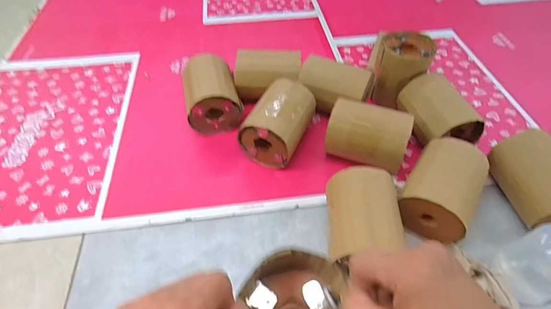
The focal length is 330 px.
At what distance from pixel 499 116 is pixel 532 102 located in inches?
16.91

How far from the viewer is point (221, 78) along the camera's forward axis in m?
0.53

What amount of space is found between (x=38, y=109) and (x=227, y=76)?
0.36 metres

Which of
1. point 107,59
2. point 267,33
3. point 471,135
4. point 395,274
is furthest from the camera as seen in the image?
point 267,33

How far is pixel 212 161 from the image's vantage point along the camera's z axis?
0.53m

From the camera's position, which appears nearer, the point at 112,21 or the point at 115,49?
the point at 115,49

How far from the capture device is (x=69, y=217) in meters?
0.46

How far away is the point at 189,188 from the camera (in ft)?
1.64

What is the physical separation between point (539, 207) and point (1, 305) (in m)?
0.66

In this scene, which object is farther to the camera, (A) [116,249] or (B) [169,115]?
(B) [169,115]

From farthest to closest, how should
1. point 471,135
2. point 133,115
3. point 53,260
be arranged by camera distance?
point 133,115 → point 471,135 → point 53,260

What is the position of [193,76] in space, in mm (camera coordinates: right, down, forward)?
(-131, -125, 529)

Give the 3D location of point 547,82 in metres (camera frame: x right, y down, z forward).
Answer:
(0.688, -0.182, 0.834)

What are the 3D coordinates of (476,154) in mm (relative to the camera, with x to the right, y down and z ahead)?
(255, 0, 419)

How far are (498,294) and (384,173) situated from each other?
0.16m

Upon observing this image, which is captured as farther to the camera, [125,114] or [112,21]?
[112,21]

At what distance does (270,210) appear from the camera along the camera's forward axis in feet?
1.51

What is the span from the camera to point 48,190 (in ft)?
1.59

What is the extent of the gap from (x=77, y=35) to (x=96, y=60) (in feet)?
0.45

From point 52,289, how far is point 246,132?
1.014 feet

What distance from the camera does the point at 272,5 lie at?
0.86 meters

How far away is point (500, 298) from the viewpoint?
32.6cm

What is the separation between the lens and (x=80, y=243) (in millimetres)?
435
